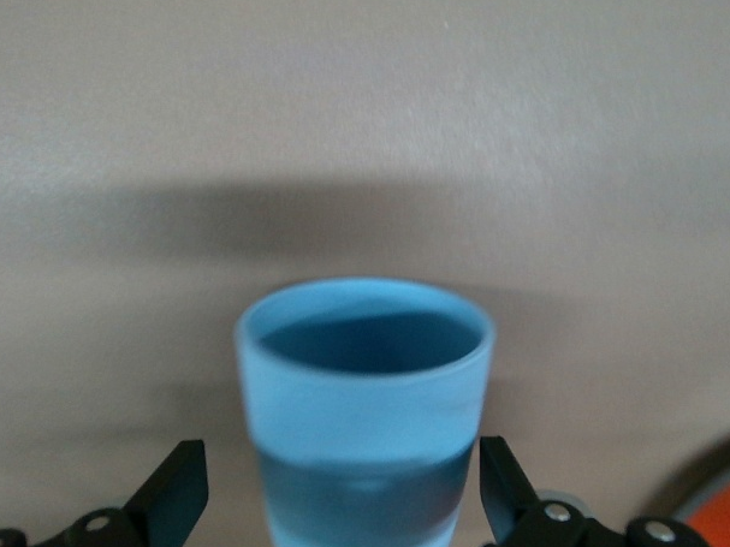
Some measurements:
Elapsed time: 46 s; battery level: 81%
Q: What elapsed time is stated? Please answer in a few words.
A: 46 seconds
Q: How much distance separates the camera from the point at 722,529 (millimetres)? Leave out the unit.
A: 169
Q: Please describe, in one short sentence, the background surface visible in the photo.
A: The background is a plain, greyish-beige surface with a soft sheen and some blurred shadows.
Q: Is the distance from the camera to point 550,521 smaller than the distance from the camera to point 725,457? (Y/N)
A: Y
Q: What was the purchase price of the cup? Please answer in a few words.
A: The photo cannot show that.
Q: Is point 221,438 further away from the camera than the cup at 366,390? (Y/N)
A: Y
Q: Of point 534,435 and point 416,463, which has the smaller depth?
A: point 416,463
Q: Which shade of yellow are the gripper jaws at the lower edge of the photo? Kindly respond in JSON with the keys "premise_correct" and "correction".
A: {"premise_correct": false, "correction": "The gripper jaws are black, not yellow."}
